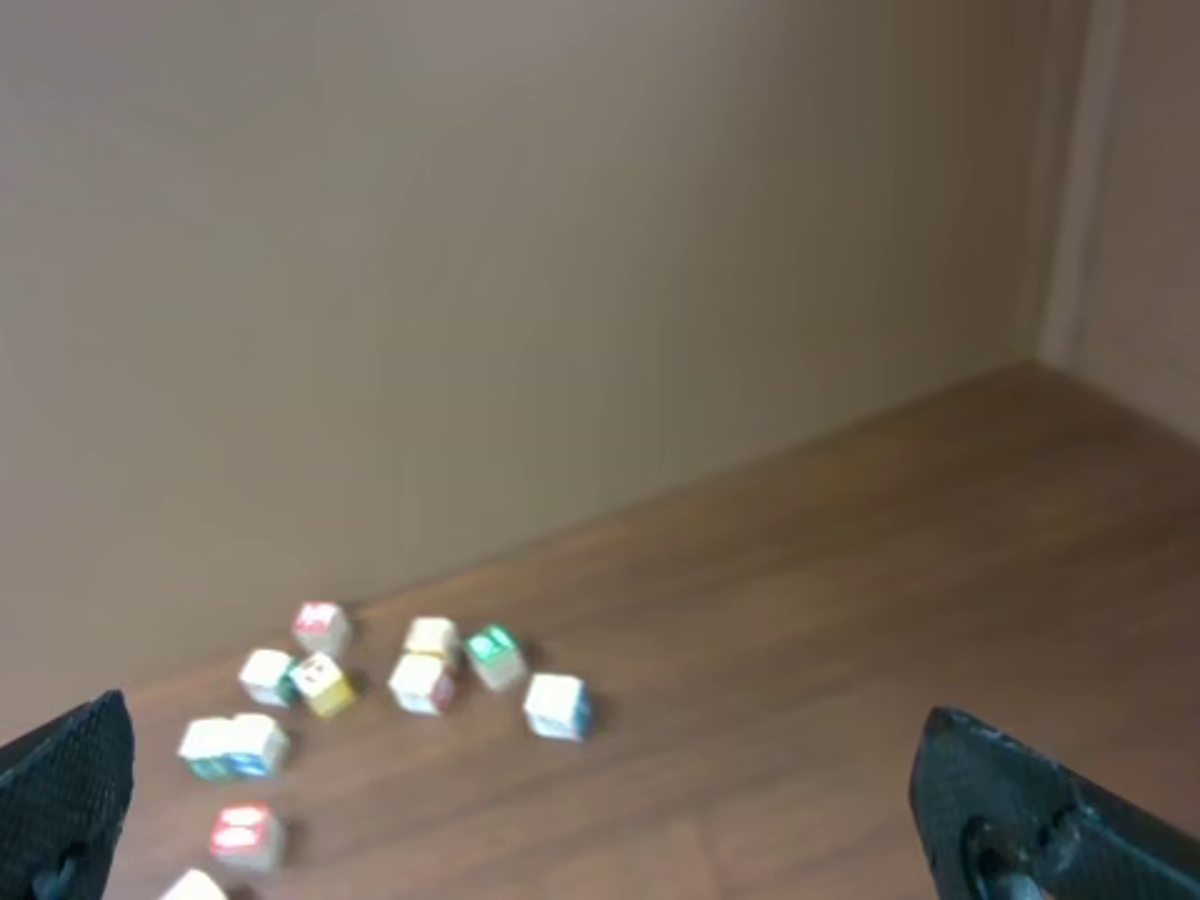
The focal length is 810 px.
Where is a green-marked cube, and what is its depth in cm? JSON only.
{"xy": [493, 651], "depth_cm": 59.6}
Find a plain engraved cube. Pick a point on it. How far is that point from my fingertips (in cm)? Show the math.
Where the fingertips would meet: at (520, 746), depth ≈ 9.5 cm
Plain engraved cube: at (561, 698), depth ≈ 54.7 cm
Forward = object depth − fingertip depth = 54.7 − 9.5 = 45.2 cm
Right of the fingertips ≈ 2.7 cm
Down from the fingertips ≈ 13.4 cm
Total distance = √(forward² + right² + down²) = √(45.2² + 2.7² + 13.4²) = 47.2 cm
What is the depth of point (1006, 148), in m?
0.64
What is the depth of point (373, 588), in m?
0.71
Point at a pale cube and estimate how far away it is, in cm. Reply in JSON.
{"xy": [321, 626], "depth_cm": 66.6}
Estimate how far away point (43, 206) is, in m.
0.50
